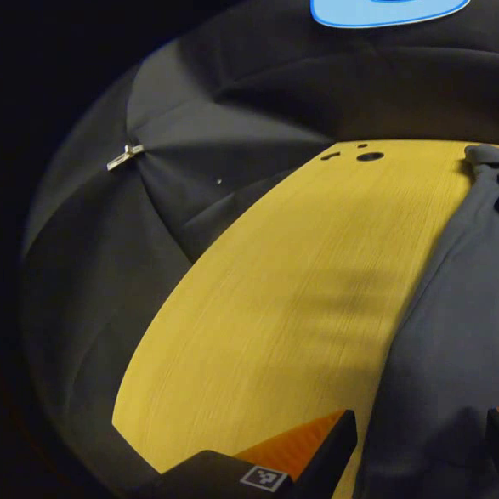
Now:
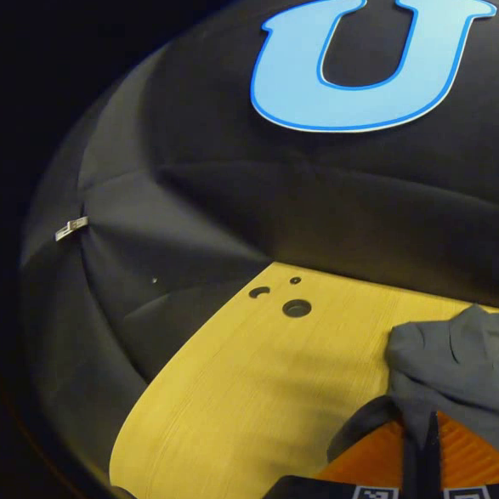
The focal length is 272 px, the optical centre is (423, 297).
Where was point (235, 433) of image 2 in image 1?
[323, 241]
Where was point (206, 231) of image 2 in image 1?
[269, 130]
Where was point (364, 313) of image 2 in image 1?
[431, 156]
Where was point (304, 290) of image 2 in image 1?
[372, 149]
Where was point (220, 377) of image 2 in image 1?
[304, 211]
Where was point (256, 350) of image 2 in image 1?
[339, 189]
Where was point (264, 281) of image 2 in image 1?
[332, 151]
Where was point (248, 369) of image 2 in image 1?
[334, 199]
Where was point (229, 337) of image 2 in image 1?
[308, 189]
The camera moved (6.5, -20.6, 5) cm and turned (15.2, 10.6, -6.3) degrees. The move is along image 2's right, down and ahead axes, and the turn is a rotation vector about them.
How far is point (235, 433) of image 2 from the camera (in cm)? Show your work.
Match in image 1: (323, 241)
Lens distortion: too large to triangulate
Depth: about 23.7 cm
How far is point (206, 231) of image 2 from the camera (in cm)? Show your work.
Match in image 1: (269, 130)
Lens distortion: too large to triangulate
Depth: about 44.0 cm
